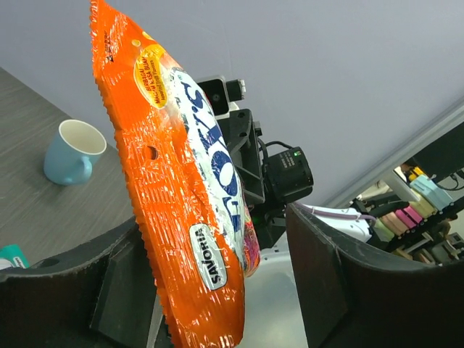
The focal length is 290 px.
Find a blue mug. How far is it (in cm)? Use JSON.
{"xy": [81, 135], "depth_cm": 51.6}
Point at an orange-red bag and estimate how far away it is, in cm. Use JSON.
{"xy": [184, 186], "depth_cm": 10.1}
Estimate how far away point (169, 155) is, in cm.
10.2
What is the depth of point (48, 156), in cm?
49.1
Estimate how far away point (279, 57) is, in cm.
61.8
